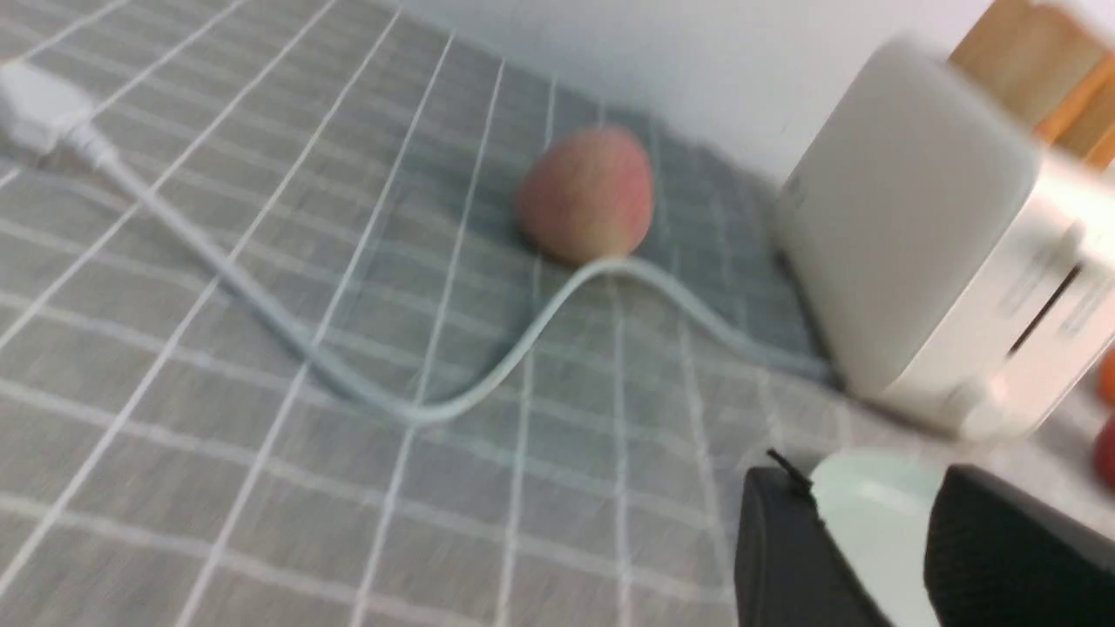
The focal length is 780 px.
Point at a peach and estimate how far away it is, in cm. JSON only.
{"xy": [586, 196], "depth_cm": 43.3}
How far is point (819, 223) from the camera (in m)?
0.547
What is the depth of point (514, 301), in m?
0.411
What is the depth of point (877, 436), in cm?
45.6
